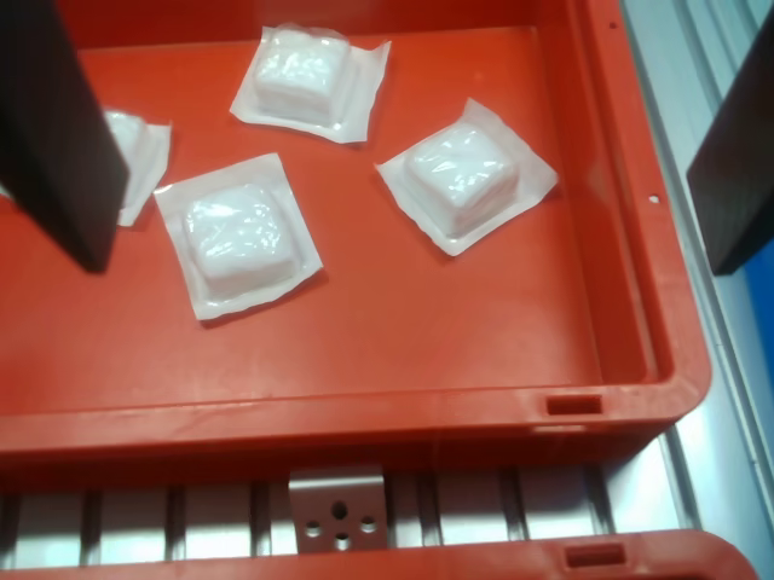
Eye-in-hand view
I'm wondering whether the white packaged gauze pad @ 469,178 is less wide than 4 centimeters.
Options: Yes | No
No
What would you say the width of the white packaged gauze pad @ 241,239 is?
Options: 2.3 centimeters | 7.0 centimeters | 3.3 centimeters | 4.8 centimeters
7.0 centimeters
